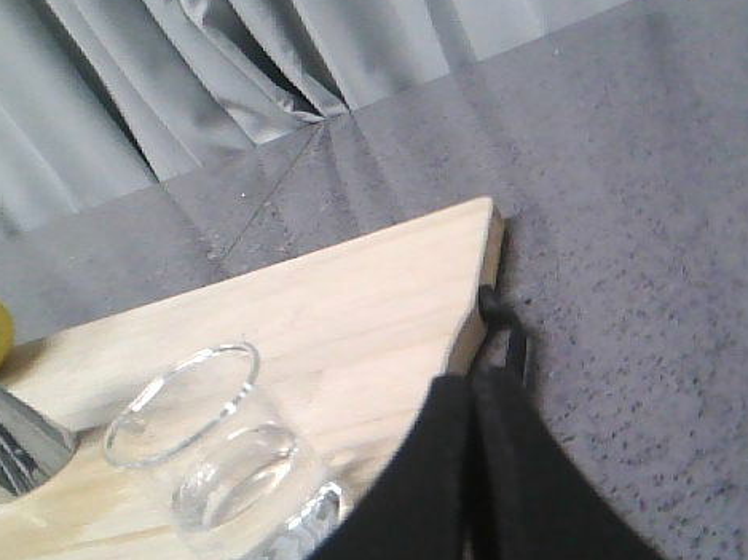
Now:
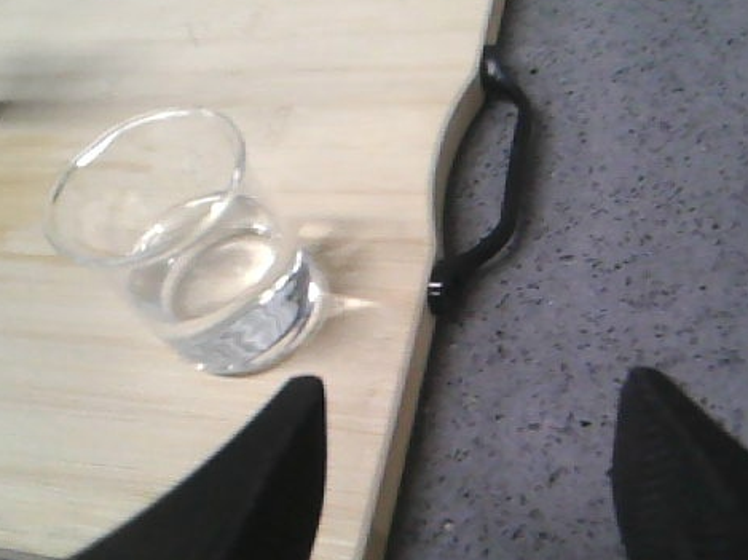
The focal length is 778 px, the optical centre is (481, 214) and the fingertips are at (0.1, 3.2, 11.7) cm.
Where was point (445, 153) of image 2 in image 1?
[452, 373]
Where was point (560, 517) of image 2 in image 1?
out of view
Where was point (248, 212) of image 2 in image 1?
[276, 440]
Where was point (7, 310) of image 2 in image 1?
out of view
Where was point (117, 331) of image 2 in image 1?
out of view
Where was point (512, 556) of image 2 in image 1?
out of view
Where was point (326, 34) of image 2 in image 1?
[351, 310]
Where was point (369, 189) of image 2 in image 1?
[386, 414]
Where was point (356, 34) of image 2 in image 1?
[375, 304]
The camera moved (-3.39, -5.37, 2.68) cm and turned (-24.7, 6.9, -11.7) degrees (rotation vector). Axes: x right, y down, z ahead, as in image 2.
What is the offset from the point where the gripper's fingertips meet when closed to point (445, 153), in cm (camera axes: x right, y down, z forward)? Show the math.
In image 1: (452, 373)
Lens distortion: small
With the camera's turn undone = (452, 373) rotated by (24.7, -6.9, 11.7) degrees = (358, 15)
Shift in y = 15 - 153 = -138 px
Pixels from centre = 15 - 214 = -199 px
Depth = (focal length * move down - pixels from centre * move ahead) / shift = (778 * (-5.37) - (-199) * 2.68) / (-138) = (-4177.86 - (-533.32)) / (-138) = -3644.54 / (-138) = 26.4 cm
Right of the camera = (x - centre x) * depth / focal length = (445 - 481) * 26.4 / 778 = -1.2 cm
Down from the camera = (y - centre y) * depth / focal length = (153 - 214) * 26.4 / 778 = -2.1 cm
From the fingertips = (right, down, depth) - fingertips = (-1.2, -2.1, 26.4) - (0.1, 3.2, 11.7) = (-1.3, -5.3, 14.7) cm
Between the fingers? no
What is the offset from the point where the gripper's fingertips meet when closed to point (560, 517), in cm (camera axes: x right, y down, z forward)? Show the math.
In image 1: out of view, so can't triangulate
Depth by eye ≈ 19.4 cm
Right of the camera = (x - centre x) * depth / focal length = (560 - 481) * 19.4 / 778 = 2.0 cm
Down from the camera = (y - centre y) * depth / focal length = (517 - 214) * 19.4 / 778 = 7.6 cm
From the fingertips = (right, down, depth) - fingertips = (2.0, 7.6, 19.4) - (0.1, 3.2, 11.7) = (1.9, 4.4, 7.7) cm
Between the fingers? no
